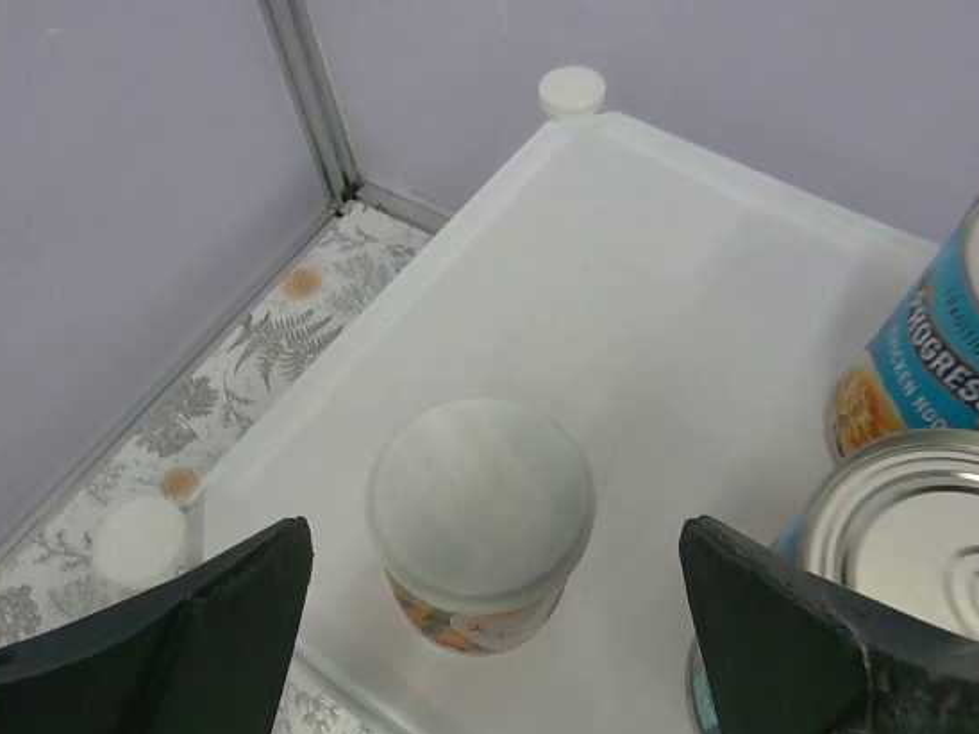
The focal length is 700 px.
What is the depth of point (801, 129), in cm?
46.0
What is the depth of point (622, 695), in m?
0.240
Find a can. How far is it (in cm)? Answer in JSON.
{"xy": [967, 356], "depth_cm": 19.3}
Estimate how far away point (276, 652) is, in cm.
12.4
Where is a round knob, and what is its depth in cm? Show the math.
Location: (570, 90)
Opposite edges: (540, 92), (604, 92)
Size in pixels = 604 - 540 = 64 px
Real size ≈ 3.4 cm
Depth = focal length × real size / size in pixels = 700 × 3.4 / 64 = 37.2 cm
